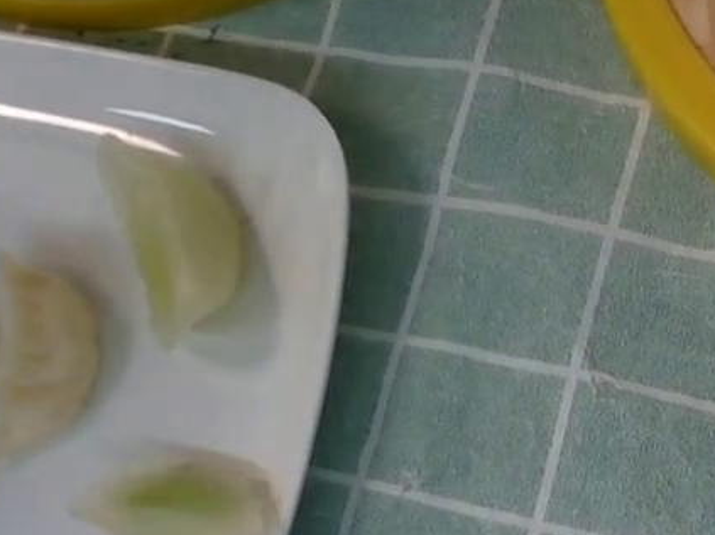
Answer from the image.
Input: How far is the point at (144,21) located from the point at (24,61) (centimeters)? Leave out the unit.
Output: 3.7
Input: Tell me if the point at (347,208) is beyond 20 cm from the camera.
Output: yes
Input: I'd like the distance from the camera to the point at (205,427). [centimeters] Leave out the unit.
Output: 39.6
Input: Looking at this photo, what's the depth of the point at (24,61) (centimeters)? Leave out the unit.
Output: 44.3
Input: Estimate how far from the lens the point at (271,216) is. [centimeters] Leave out the unit.
Output: 40.7
Input: Q: distance between the point at (428,88) and the point at (205,427) (centimeters)? Leave out the unit.
Output: 11.2
